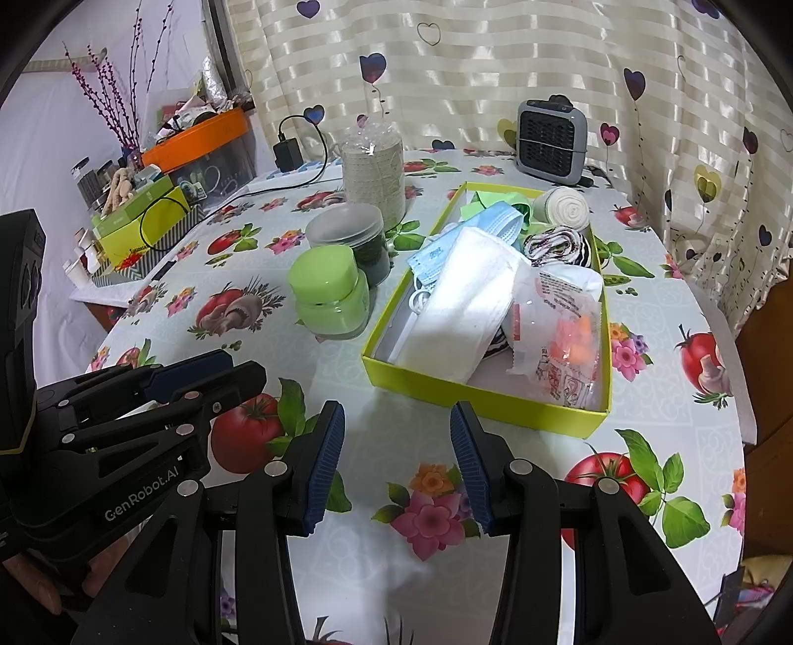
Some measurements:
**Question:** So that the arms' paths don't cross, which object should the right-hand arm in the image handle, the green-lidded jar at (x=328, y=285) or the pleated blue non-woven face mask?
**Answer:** the pleated blue non-woven face mask

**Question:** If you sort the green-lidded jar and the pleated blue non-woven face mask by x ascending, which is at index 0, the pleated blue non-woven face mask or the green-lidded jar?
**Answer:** the green-lidded jar

